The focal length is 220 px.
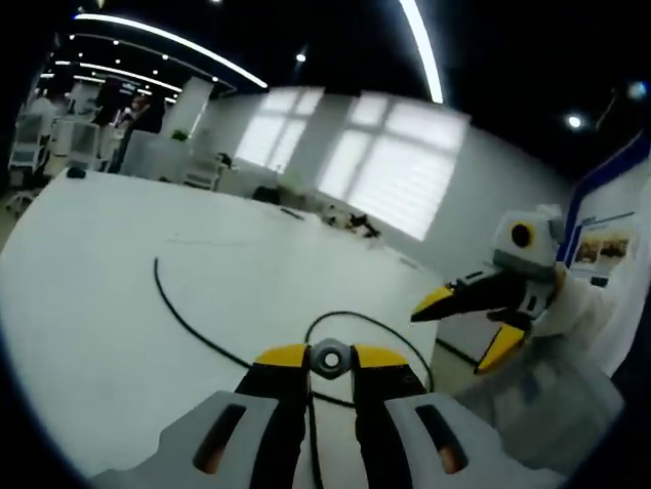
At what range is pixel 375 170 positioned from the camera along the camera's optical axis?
2.386 meters

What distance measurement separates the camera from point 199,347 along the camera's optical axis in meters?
0.220

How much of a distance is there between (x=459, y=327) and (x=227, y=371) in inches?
97.06

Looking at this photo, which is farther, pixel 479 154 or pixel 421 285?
pixel 479 154

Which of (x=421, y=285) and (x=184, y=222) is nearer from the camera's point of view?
(x=184, y=222)

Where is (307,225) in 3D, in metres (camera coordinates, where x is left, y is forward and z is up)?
(0.111, 1.297, 0.117)

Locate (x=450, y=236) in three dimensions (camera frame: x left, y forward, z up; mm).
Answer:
(-1292, 1987, 89)

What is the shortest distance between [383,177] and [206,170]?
90.49 inches

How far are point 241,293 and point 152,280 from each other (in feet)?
0.562

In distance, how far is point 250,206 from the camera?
3.614 feet

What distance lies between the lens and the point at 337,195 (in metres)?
2.625

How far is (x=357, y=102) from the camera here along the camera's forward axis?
248.2 cm

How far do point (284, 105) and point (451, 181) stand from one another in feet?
9.457

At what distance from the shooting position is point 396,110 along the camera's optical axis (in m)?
2.230

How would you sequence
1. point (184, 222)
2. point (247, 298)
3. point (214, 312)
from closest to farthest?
point (214, 312) → point (247, 298) → point (184, 222)

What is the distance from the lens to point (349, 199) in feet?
8.367

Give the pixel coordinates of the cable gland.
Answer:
(330,357)

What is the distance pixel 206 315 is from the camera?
0.921 ft
